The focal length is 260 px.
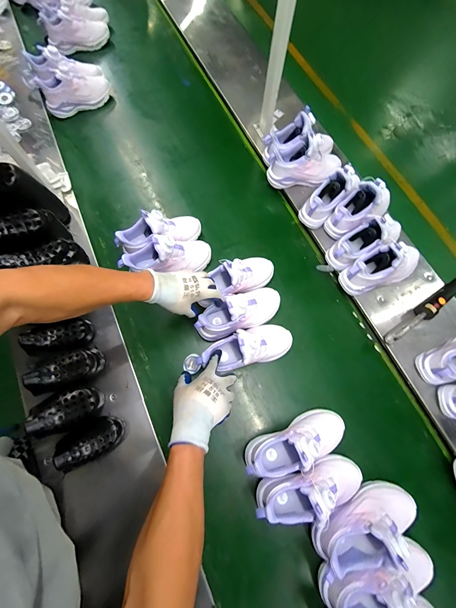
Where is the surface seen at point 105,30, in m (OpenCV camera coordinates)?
(-0.470, -1.054, 0.997)

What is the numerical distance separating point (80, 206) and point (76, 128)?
0.361 metres

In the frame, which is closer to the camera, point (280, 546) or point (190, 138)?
point (280, 546)

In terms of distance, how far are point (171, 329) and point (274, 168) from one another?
1.751 ft

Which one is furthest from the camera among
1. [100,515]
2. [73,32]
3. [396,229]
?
[73,32]

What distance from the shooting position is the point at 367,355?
0.667 metres

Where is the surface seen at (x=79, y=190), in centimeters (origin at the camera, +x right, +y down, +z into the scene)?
(-45.7, -34.8, 79.6)

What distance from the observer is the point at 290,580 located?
505 millimetres

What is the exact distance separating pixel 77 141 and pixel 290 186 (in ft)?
2.437

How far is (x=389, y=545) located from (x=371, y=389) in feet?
0.981

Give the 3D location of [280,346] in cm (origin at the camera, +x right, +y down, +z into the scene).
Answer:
(12.5, 10.1, 61.4)

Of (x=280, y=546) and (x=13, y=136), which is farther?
(x=13, y=136)

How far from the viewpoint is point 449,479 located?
0.582m

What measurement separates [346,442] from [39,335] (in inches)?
28.43

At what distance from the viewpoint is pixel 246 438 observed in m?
0.589

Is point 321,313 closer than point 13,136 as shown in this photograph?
Yes

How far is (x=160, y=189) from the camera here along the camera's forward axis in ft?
2.692

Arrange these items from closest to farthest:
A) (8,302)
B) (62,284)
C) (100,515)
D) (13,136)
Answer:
(8,302) → (62,284) → (100,515) → (13,136)

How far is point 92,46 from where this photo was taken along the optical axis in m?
0.996

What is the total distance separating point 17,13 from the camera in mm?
1072

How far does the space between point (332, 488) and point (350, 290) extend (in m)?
0.438

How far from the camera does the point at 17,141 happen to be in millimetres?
829

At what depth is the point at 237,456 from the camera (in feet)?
1.895
